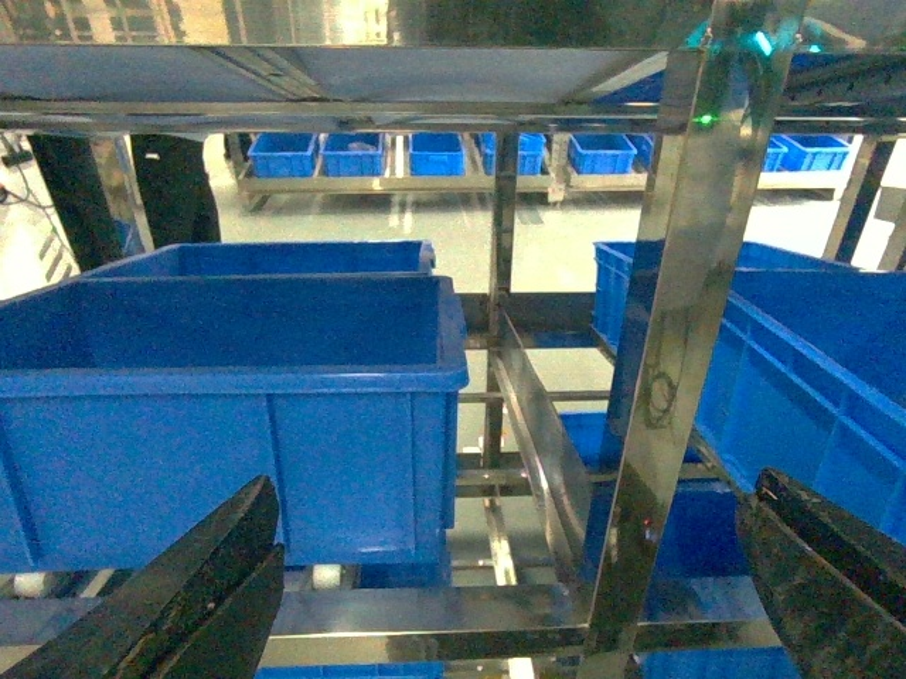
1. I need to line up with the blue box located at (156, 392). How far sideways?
Just about 0.215 m left.
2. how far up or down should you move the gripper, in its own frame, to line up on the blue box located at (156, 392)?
Shift 0.145 m down.
